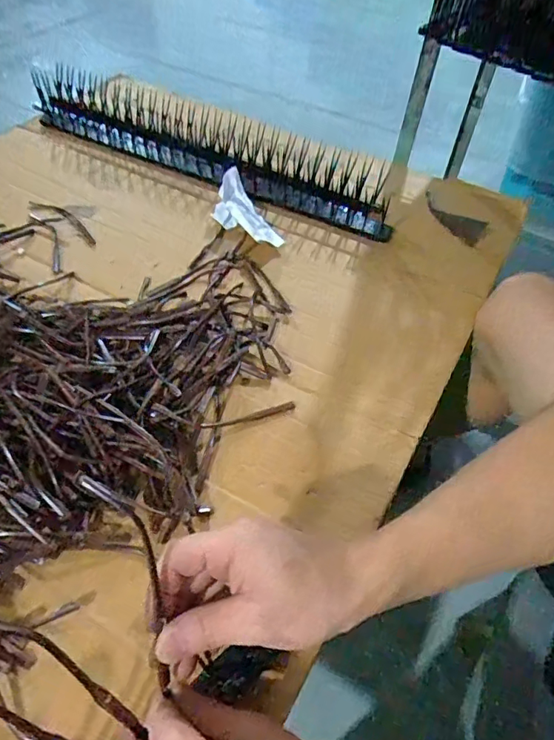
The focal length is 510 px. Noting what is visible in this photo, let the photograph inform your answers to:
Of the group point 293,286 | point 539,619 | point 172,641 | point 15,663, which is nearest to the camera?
point 172,641

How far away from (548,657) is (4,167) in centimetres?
89.6

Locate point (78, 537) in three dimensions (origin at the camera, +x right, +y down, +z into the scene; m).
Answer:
(-0.154, 0.130, 0.397)

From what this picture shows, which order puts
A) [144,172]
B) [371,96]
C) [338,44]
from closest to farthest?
[144,172] < [338,44] < [371,96]

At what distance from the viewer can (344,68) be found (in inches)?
35.16

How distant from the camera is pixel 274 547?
29.1 centimetres

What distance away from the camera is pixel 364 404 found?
1.696 ft

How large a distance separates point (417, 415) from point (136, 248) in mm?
408

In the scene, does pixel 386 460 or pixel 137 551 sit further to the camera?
pixel 386 460

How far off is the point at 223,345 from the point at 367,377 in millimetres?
157

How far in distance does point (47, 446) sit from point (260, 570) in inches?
8.69

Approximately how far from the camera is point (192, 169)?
2.572 feet

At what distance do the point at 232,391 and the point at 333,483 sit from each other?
131mm

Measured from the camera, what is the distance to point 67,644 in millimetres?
364

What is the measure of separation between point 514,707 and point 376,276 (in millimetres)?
465

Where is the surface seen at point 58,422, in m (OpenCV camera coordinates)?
(-0.179, 0.043, 0.419)

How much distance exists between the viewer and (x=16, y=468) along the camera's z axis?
39.8cm

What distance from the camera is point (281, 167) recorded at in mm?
751

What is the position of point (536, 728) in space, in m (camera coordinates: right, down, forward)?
(0.204, 0.282, 0.402)

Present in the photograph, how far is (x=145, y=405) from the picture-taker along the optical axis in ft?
1.488

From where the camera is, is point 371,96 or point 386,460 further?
point 371,96

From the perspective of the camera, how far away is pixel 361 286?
2.105 ft

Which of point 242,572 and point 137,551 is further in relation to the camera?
point 137,551
